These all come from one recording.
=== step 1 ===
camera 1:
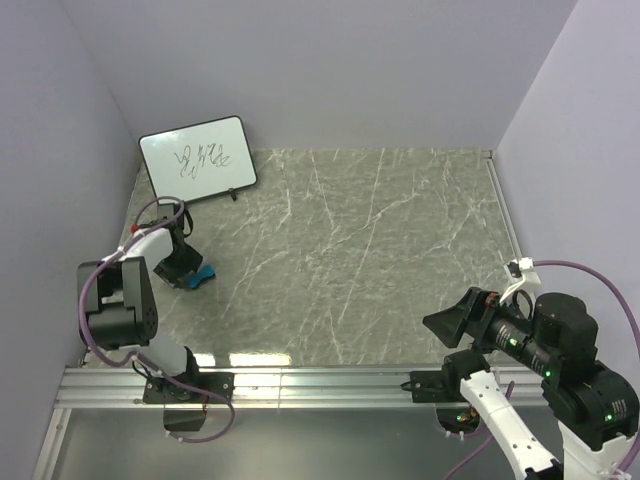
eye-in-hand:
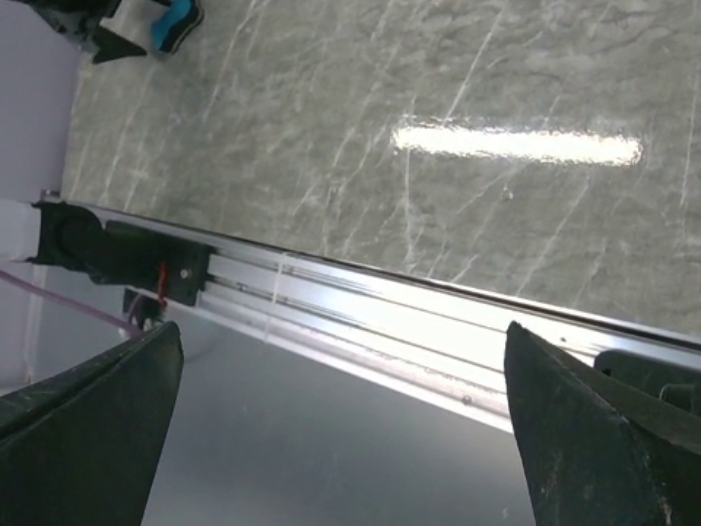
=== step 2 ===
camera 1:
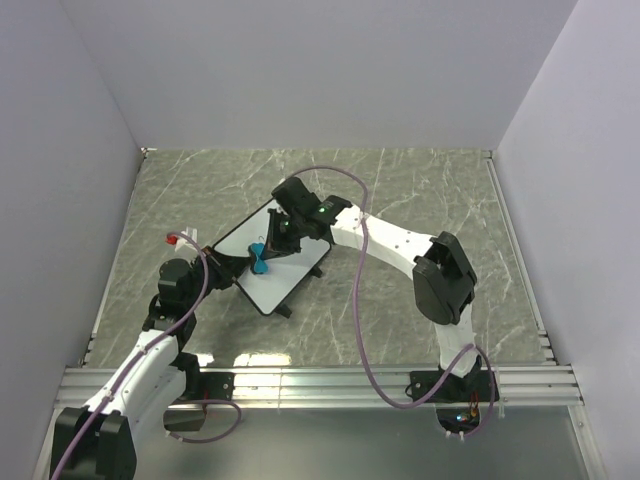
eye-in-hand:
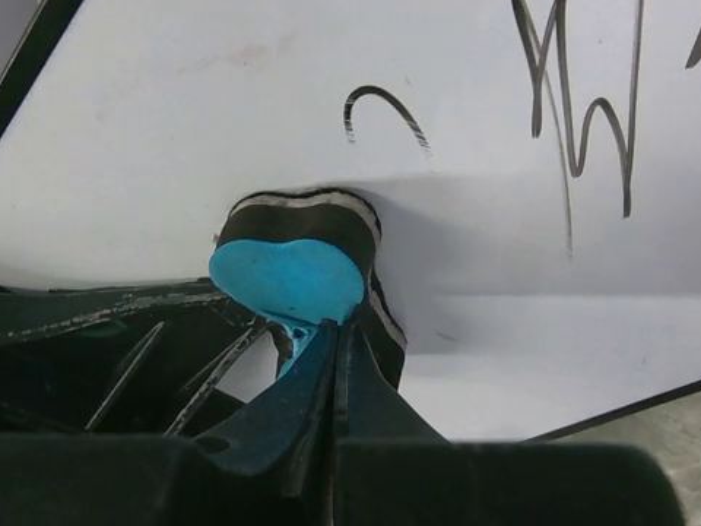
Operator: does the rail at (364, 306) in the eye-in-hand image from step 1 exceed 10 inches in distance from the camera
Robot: Yes
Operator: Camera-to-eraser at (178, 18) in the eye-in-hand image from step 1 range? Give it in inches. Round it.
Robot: Estimated at 26 inches.
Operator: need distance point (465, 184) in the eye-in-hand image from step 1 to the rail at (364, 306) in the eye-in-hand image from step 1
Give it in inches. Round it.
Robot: 5 inches or so.
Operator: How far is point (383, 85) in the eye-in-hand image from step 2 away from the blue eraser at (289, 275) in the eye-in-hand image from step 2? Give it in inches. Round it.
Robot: About 2 inches.
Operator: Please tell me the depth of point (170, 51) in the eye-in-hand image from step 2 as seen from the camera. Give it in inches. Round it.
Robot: Estimated at 5 inches.
